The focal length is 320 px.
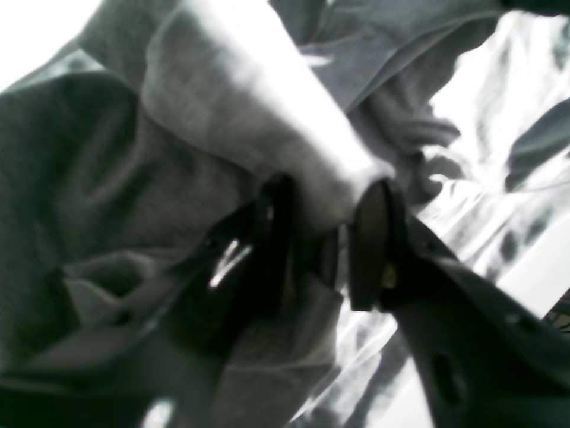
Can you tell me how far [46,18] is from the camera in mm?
152

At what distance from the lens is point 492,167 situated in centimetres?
16.7

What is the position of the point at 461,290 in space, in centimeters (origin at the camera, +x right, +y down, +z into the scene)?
(3.7, 1.6, 6.3)

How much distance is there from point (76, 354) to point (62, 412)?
0.01m

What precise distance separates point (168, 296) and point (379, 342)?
0.13m

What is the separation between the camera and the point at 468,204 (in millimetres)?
167

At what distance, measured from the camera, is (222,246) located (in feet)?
0.28

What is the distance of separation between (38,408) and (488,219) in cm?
19.4

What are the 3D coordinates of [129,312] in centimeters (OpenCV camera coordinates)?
(-2.9, 1.9, 6.5)

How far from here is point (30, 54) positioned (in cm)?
15.1

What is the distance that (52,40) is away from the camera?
152 millimetres

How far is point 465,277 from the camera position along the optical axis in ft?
0.22

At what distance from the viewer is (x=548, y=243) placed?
6.89 inches

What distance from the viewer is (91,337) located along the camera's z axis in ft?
0.20

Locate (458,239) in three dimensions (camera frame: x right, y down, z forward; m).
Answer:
(0.097, 0.014, 0.170)

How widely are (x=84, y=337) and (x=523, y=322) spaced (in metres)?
0.08

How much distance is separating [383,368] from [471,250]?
0.08 m
